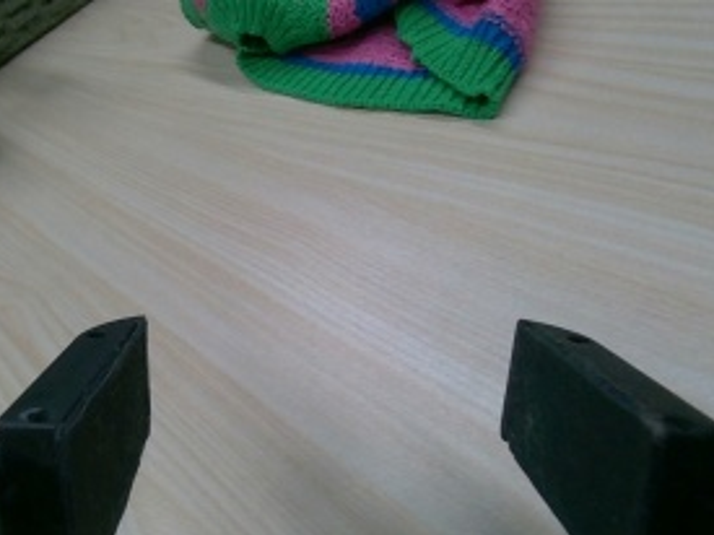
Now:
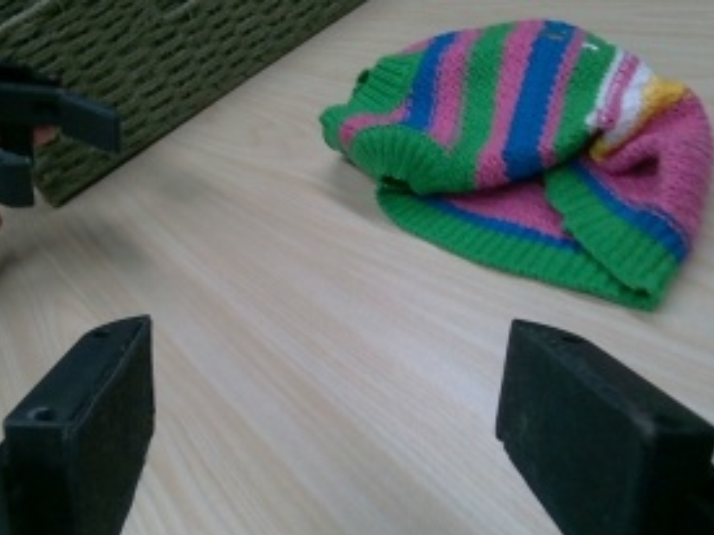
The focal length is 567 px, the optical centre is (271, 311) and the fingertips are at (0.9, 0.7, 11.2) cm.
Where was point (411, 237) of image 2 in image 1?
[272, 95]
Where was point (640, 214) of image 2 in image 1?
[477, 25]
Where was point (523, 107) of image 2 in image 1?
out of view
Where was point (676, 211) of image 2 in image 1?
[507, 14]
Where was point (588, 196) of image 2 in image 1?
[434, 26]
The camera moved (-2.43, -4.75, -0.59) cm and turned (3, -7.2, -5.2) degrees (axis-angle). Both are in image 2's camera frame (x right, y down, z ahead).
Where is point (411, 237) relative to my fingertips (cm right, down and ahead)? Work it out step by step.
Same point in image 1: (272, 95)
Lens distortion: small
Corrected for the turn = (272, 95) rotated by (-3, 7.2, 5.2) degrees = (361, 131)
Disparity in y = 131 - 237 = -106 px
Pixels from centre = 131 - 311 = -180 px
Depth = (focal length * move down - pixels from centre * move ahead) / disparity = (567 * (-4.75) - (-180) * (-0.59)) / (-106) = (-2693.25 - 106.2) / (-106) = -2799.45 / (-106) = 26.4 cm
Right of the camera = (x - centre x) * depth / focal length = (411 - 271) * 26.4 / 567 = 6.5 cm
Down from the camera = (y - centre y) * depth / focal length = (237 - 311) * 26.4 / 567 = -3.4 cm
Offset = (right, down, depth) - fingertips = (6.5, -3.4, 26.4) - (0.9, 0.7, 11.2) = (5.6, -4.1, 15.2) cm
Would the fingertips close on that exact spot? no
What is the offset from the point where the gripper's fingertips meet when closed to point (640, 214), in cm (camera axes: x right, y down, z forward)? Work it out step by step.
Same point in image 1: (477, 25)
Lens distortion: small
Corrected for the turn = (477, 25) rotated by (-3, 7.2, 5.2) degrees = (581, 70)
Disparity in y = 70 - 214 = -144 px
Pixels from centre = 70 - 311 = -241 px
Depth = (focal length * move down - pixels from centre * move ahead) / disparity = (567 * (-4.75) - (-241) * (-0.59)) / (-144) = (-2693.25 - 142.19) / (-144) = -2835.44 / (-144) = 19.7 cm
Right of the camera = (x - centre x) * depth / focal length = (640 - 271) * 19.7 / 567 = 12.8 cm
Down from the camera = (y - centre y) * depth / focal length = (214 - 311) * 19.7 / 567 = -3.4 cm
Offset = (right, down, depth) - fingertips = (12.8, -3.4, 19.7) - (0.9, 0.7, 11.2) = (11.9, -4.1, 8.5) cm
Would the fingertips close on that exact spot? no
